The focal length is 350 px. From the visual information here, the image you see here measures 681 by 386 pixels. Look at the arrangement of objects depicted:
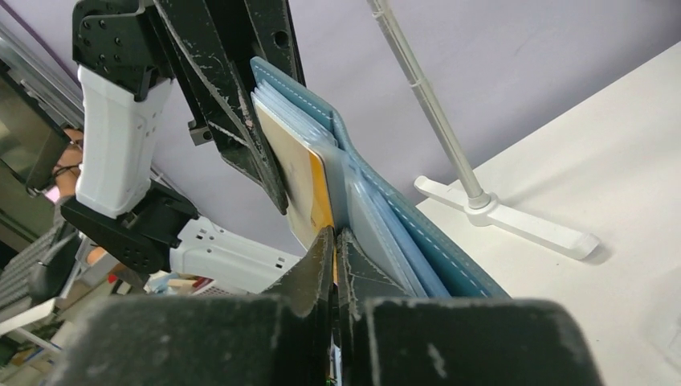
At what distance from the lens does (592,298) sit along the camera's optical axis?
1.267ft

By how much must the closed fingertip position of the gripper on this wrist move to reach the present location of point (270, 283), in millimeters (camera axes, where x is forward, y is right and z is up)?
(270, -81, -91)

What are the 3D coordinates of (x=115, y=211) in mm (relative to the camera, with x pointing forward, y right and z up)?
(378, -245, -19)

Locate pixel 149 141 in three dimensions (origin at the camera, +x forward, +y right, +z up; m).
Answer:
(0.349, -0.191, 0.053)

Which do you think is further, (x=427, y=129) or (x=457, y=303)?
(x=427, y=129)

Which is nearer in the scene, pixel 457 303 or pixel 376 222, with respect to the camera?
pixel 457 303

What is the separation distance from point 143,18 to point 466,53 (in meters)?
0.547

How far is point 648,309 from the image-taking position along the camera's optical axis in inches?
13.72

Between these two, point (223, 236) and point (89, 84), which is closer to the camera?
point (89, 84)

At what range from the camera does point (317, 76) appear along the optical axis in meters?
0.624

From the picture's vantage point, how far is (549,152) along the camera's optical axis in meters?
0.595

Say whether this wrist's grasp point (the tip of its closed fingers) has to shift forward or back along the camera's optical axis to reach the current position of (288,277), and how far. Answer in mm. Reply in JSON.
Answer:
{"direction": "back", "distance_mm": 58}

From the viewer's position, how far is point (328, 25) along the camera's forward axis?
0.585 meters

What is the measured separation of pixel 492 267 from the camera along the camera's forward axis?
1.627 feet

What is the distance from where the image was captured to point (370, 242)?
0.381 ft

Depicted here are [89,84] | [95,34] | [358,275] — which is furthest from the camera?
[89,84]

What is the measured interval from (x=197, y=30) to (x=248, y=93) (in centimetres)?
3.5

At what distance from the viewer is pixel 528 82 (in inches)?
25.87

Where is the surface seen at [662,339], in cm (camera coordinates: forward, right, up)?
(32.5, 30.5, -13.7)

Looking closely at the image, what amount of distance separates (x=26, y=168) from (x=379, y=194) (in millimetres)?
771

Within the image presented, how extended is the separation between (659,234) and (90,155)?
0.618 m

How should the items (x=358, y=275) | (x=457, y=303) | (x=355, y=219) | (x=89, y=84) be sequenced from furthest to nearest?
(x=89, y=84)
(x=355, y=219)
(x=358, y=275)
(x=457, y=303)

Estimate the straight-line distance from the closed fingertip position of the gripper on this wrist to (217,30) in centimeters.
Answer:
11.0

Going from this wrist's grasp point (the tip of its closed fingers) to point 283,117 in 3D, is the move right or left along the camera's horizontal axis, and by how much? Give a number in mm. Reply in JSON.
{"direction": "left", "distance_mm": 21}

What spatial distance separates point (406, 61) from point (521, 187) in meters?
0.297

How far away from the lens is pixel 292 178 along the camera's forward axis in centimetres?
14.9
